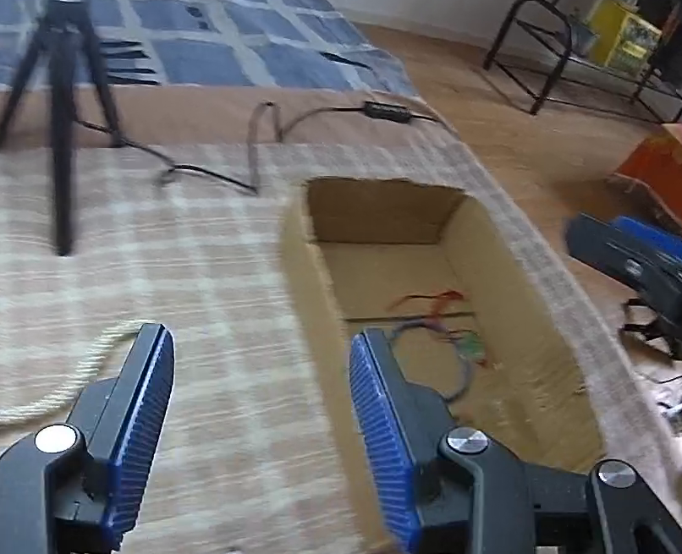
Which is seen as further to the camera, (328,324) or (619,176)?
(619,176)

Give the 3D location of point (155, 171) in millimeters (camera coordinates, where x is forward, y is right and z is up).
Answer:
(412, -155, 88)

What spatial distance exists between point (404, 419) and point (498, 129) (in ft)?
5.294

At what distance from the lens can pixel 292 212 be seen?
0.365m

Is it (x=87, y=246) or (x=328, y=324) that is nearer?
(x=328, y=324)

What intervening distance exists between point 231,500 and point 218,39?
60.3 cm

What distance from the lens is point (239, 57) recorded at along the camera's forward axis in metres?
0.631

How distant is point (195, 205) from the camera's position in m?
0.404

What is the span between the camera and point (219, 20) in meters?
0.693

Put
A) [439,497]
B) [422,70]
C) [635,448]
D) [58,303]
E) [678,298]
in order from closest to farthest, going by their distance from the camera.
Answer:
[439,497] < [678,298] < [58,303] < [635,448] < [422,70]

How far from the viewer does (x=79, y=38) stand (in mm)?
283

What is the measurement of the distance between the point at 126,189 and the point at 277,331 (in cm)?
16.7

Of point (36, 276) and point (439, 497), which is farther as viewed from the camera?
point (36, 276)

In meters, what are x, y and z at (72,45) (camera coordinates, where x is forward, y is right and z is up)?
(0.279, -0.171, 0.148)

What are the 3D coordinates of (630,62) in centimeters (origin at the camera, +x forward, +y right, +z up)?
(192.2, 133.2, 88.4)

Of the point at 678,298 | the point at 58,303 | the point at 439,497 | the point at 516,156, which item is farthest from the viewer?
the point at 516,156

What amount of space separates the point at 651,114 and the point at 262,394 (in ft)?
10.541

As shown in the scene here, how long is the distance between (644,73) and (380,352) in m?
2.570

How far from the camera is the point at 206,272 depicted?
366 mm

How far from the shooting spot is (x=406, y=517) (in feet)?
0.251

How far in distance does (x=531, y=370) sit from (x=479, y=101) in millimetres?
1472

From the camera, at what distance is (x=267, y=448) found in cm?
29.7

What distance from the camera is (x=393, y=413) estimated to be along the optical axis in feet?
0.308
